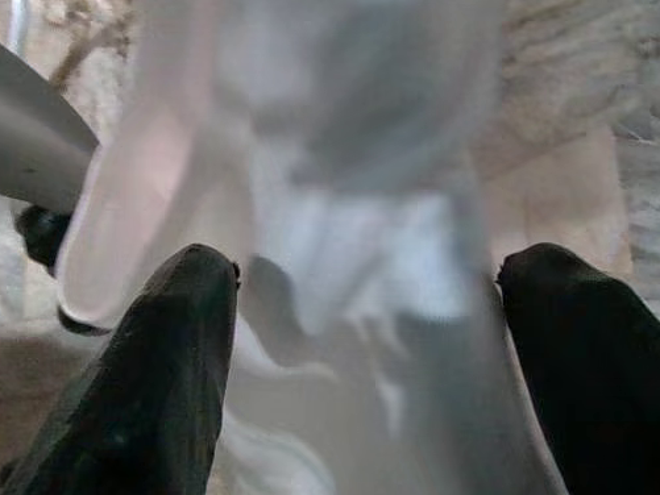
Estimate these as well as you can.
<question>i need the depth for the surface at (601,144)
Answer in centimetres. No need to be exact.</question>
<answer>106cm</answer>
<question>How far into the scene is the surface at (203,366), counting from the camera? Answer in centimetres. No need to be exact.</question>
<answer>7cm</answer>
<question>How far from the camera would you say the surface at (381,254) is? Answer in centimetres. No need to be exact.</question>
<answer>10cm</answer>
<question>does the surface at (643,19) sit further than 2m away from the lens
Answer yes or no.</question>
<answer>no</answer>
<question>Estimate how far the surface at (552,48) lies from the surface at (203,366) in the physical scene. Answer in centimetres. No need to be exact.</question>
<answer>125cm</answer>
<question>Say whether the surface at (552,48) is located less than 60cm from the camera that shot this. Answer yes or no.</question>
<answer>no</answer>
